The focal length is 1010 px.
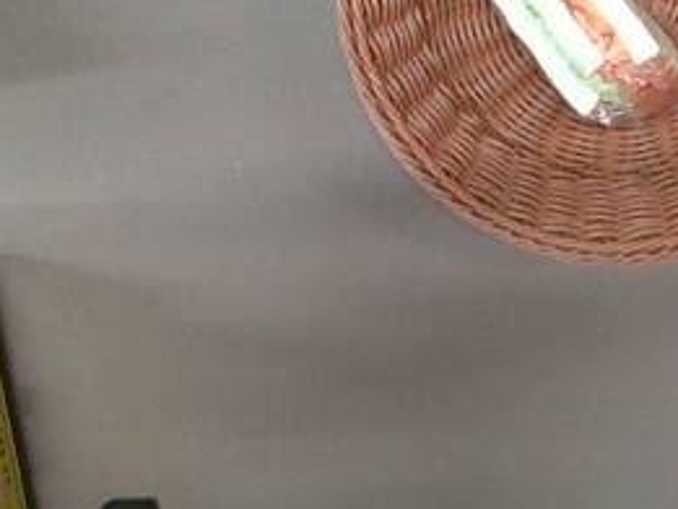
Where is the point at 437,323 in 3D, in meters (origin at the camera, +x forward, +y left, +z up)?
(0.630, -0.062, -0.042)

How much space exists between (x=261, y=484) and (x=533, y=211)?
275 millimetres

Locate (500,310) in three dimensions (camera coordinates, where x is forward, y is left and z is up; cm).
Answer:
(61.7, -9.9, -3.4)

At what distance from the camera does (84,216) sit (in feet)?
2.181

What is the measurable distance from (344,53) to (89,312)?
259 mm

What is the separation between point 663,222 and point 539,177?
0.247ft

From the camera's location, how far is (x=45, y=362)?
2.309ft

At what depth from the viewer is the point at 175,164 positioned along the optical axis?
2.096 feet

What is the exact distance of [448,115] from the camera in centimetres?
56.2

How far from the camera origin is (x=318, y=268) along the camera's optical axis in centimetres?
63.8

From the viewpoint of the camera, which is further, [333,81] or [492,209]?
[333,81]

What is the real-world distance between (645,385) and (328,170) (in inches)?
9.27

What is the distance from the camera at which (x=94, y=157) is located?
650 millimetres

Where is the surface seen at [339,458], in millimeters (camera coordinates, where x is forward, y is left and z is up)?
(676, -2, -132)

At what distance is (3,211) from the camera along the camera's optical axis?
0.677 metres

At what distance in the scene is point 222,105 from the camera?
620 mm

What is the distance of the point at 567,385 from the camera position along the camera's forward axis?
62.2 centimetres

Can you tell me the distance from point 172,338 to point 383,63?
24.1 cm

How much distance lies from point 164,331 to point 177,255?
0.171 feet
